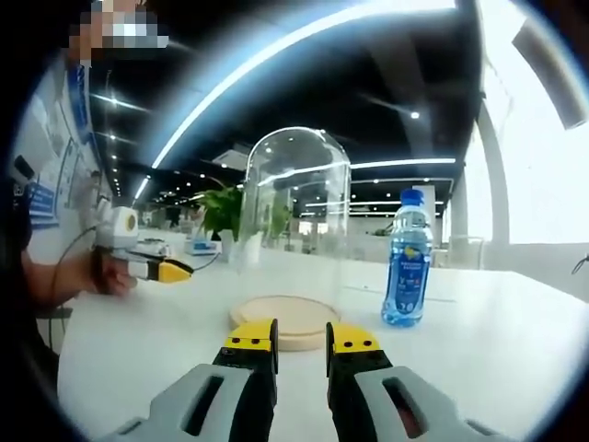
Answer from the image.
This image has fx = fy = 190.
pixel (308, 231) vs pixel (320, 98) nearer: Pixel (308, 231).
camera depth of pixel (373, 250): 116 cm.
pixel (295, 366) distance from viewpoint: 15 cm.
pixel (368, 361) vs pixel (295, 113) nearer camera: Pixel (368, 361).
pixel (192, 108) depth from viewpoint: 242 cm.
